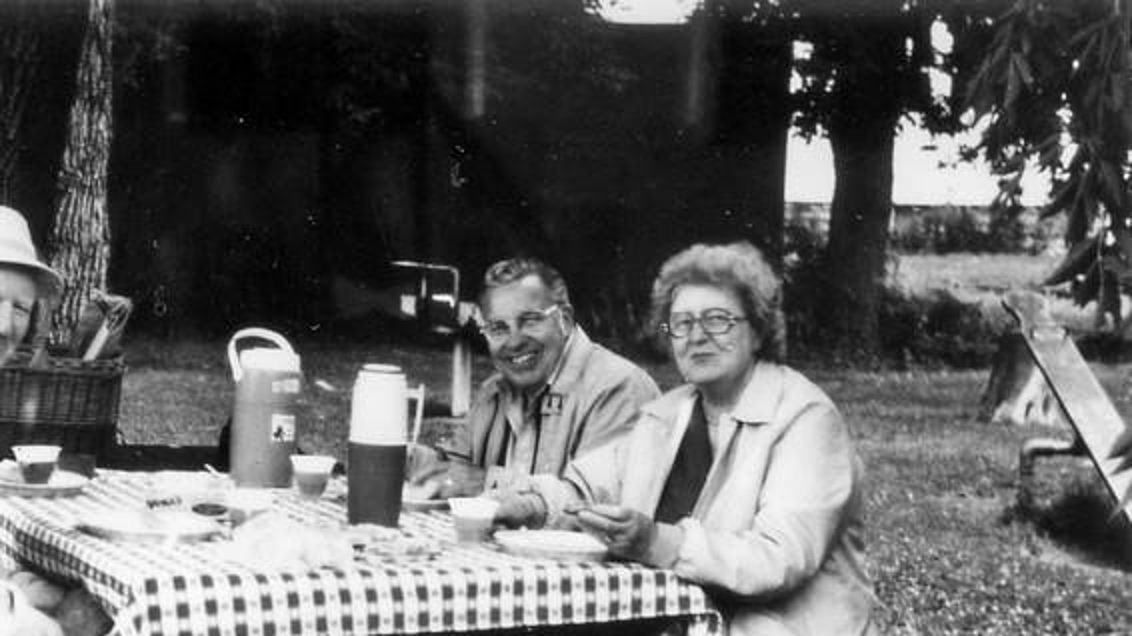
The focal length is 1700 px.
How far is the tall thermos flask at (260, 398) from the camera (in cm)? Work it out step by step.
Edge pixels: (264, 327), (264, 488)
True span across the view: about 36.1 cm
Span in pixels = 488 - 327 = 161 px
Depth = focal length * true span / span in pixels = 1700 * 36.1 / 161 = 381.2 cm
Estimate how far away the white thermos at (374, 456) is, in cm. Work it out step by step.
Edge pixels: (385, 364), (371, 524)
True span across the view: about 31.0 cm
Span in pixels = sqrt((385 - 371)^2 + (524 - 364)^2) = 161 px
Depth = focal length * true span / span in pixels = 1700 * 31.0 / 161 = 327.3 cm
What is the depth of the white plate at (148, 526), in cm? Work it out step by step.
Edge pixels: (75, 524), (221, 526)
True span across the view: about 27.3 cm
Span in pixels = sqrt((221 - 75)^2 + (526 - 524)^2) = 146 px
Depth = focal length * true span / span in pixels = 1700 * 27.3 / 146 = 317.9 cm
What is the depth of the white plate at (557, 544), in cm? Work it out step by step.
Edge pixels: (493, 539), (607, 548)
True span across the view: about 20.6 cm
Span in pixels = sqrt((607 - 493)^2 + (548 - 539)^2) = 114 px
Depth = focal length * true span / span in pixels = 1700 * 20.6 / 114 = 307.2 cm
